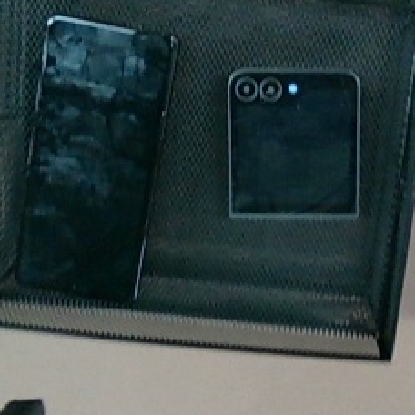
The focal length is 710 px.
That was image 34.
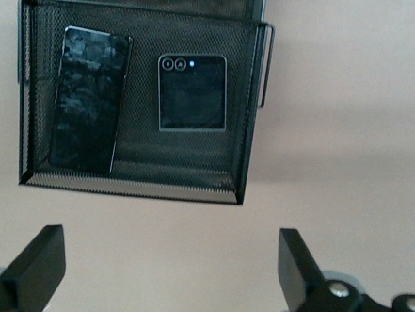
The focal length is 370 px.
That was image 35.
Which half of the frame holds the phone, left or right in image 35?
Left.

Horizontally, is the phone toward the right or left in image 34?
Left.

